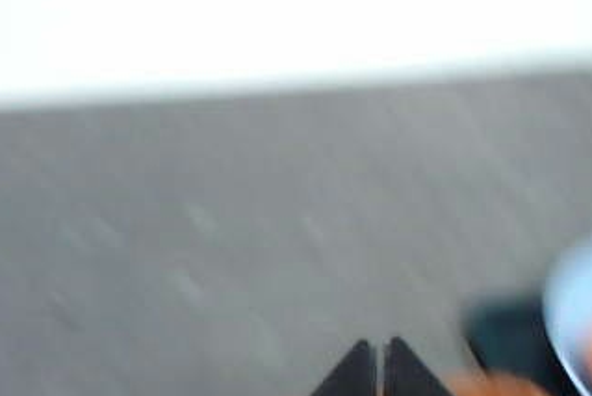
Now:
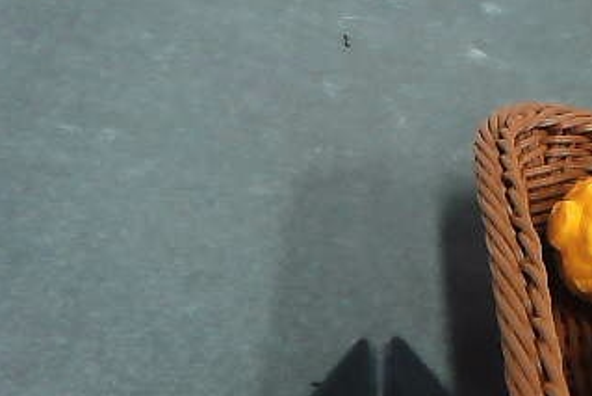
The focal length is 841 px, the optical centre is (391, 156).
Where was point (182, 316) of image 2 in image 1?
out of view
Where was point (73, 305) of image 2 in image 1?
out of view
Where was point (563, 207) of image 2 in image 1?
out of view
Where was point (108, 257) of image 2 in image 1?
out of view
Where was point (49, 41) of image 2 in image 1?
out of view
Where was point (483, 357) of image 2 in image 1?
out of view
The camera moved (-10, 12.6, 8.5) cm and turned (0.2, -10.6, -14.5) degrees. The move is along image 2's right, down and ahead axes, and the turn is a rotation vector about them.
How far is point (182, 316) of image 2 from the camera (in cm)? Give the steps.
Same point in image 1: out of view, so can't triangulate
Estimated depth ≈ 28.6 cm
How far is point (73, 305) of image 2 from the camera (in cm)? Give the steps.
Same point in image 1: out of view, so can't triangulate
Estimated depth ≈ 28.1 cm
